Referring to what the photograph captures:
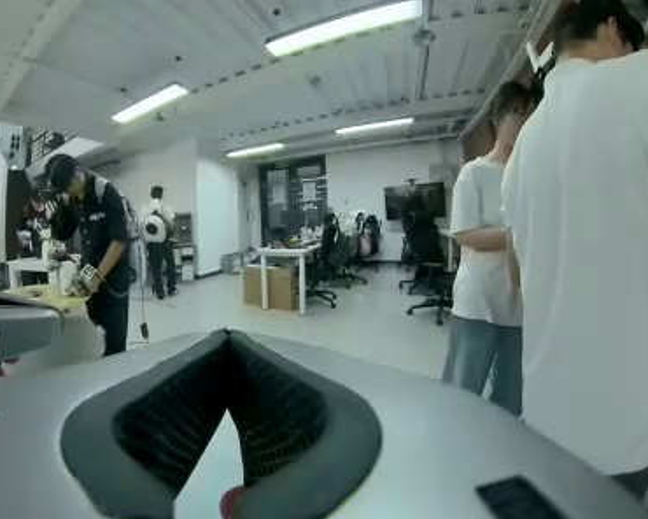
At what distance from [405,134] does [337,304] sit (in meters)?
3.58

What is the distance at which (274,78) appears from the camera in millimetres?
2458

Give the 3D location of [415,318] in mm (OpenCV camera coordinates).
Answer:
(996, 637, 3007)

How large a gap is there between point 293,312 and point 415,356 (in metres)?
1.46

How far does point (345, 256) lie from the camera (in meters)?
3.37

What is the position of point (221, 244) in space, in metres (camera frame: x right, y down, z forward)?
(-2.048, -0.260, 5.099)

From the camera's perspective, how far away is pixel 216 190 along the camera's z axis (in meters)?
4.77

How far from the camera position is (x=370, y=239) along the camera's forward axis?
4.73m

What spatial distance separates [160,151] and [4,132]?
23.506ft

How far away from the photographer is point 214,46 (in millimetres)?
1855

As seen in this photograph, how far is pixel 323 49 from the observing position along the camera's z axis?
2.24m

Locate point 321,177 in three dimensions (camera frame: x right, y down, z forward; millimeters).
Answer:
(-5, -1593, 5164)

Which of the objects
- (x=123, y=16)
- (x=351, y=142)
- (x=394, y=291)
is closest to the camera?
(x=123, y=16)

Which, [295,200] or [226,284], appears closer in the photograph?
[226,284]

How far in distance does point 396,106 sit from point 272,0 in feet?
9.67

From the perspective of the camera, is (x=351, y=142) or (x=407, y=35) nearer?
(x=407, y=35)

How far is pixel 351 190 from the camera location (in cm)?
531.3

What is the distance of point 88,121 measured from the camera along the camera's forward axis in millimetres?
2598

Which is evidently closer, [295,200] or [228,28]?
[228,28]

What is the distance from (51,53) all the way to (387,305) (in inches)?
184.08

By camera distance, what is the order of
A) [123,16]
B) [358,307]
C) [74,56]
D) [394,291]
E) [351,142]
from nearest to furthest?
[123,16], [74,56], [358,307], [394,291], [351,142]

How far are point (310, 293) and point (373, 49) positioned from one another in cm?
287.3

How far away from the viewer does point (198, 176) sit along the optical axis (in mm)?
4251
